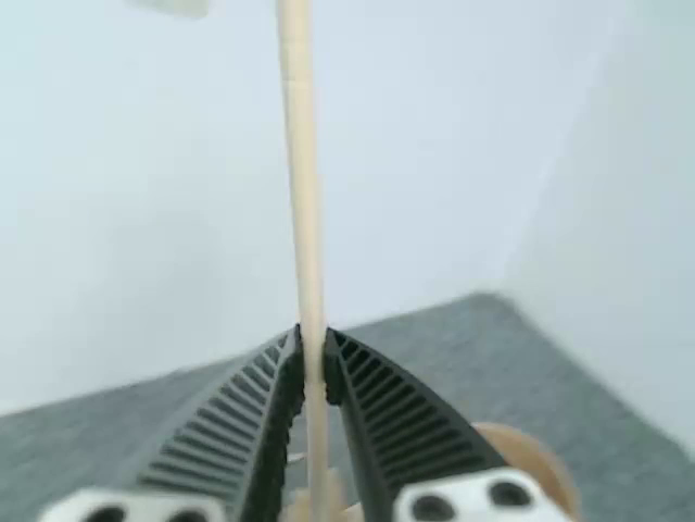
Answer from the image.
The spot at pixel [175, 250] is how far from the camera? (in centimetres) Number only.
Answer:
42.9
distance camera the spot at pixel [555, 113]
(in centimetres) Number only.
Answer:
60.8
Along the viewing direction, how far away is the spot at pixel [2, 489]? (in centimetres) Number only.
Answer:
37.7
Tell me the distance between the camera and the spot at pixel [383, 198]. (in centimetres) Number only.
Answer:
53.1
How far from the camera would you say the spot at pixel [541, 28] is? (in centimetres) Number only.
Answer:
51.9
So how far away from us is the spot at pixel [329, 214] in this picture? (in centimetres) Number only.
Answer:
50.3
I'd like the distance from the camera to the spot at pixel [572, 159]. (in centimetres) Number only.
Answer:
65.2
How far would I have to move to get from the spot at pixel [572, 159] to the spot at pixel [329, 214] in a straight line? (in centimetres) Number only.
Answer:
36.1
